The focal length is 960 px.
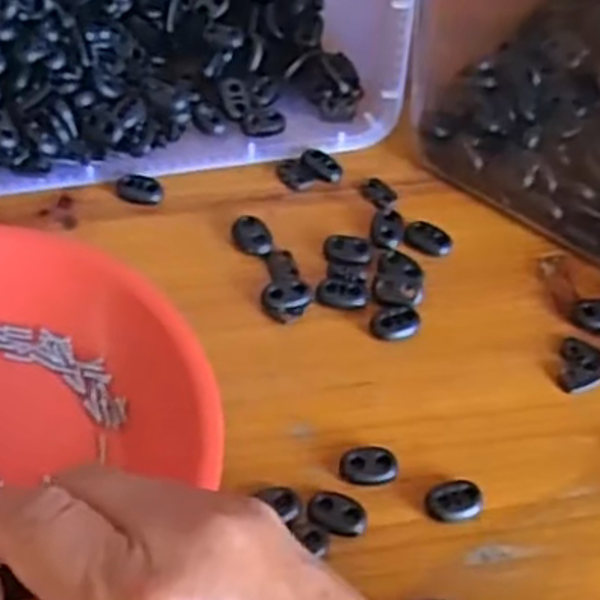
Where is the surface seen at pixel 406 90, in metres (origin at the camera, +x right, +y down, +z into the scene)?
(0.050, -0.099, 0.458)

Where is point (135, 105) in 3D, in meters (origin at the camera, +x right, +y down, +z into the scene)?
(-0.079, -0.093, 0.457)

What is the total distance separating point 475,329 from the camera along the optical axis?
415 mm

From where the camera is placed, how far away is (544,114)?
0.47m

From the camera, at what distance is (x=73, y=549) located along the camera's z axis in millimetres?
222

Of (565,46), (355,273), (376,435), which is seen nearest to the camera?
(376,435)

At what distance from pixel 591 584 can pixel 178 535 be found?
192 mm

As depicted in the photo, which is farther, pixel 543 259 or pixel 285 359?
pixel 543 259

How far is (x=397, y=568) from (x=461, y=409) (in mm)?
76

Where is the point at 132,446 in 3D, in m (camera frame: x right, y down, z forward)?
(-0.064, 0.056, 0.364)

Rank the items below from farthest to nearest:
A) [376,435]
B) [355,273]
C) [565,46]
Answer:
[565,46] → [355,273] → [376,435]

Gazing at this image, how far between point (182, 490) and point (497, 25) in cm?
36.2

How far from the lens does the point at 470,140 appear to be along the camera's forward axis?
46.0 centimetres

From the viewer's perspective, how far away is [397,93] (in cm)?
46.2

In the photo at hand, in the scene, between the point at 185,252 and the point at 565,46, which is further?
the point at 565,46

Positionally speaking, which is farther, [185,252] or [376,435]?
[185,252]

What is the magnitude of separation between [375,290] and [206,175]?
103mm

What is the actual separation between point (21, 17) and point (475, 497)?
297 mm

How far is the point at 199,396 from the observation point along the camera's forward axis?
1.158 ft

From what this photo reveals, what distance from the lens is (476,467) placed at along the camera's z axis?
1.236ft

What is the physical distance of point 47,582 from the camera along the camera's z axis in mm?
221

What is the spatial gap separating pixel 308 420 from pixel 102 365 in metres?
0.09

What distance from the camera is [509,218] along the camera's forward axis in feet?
1.50
